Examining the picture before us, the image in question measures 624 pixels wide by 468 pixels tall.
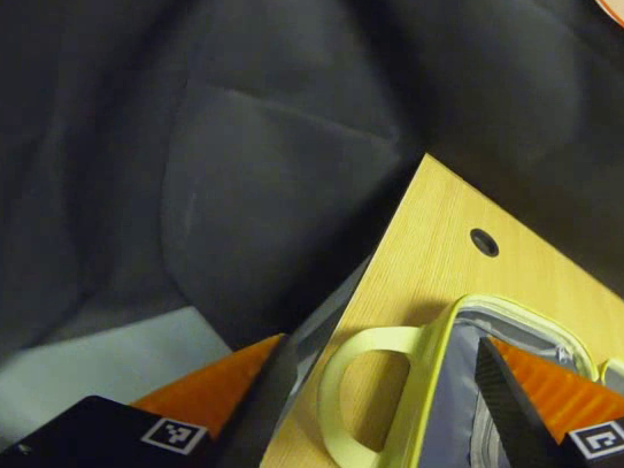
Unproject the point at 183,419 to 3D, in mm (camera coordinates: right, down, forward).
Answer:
(-39, 59, 87)

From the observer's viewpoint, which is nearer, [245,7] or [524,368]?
[524,368]

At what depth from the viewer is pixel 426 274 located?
1.274 ft

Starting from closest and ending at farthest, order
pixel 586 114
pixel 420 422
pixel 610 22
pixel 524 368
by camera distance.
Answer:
pixel 524 368 → pixel 420 422 → pixel 610 22 → pixel 586 114

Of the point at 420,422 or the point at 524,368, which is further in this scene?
the point at 420,422

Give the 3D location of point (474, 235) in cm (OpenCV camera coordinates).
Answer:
(23.1, 0.5, 49.1)

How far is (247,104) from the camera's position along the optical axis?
0.534m

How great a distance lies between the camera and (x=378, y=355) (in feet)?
0.886

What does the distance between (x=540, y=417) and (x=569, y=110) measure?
1.626ft

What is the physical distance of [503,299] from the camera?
317 millimetres

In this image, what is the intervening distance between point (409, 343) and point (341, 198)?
43.7cm

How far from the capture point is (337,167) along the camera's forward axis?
624mm

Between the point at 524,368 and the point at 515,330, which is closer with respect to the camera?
the point at 524,368

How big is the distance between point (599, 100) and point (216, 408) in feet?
1.787

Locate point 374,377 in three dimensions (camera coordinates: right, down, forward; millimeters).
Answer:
(41, 124, 255)

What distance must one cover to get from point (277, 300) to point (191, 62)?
0.590m

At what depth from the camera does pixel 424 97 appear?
507mm

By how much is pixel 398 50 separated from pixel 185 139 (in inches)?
14.59

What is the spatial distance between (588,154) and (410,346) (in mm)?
426

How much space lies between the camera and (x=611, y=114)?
1.151ft

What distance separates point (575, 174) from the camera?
17.75 inches

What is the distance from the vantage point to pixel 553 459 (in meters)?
0.058

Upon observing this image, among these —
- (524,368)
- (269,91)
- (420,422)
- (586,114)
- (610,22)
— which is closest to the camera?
(524,368)
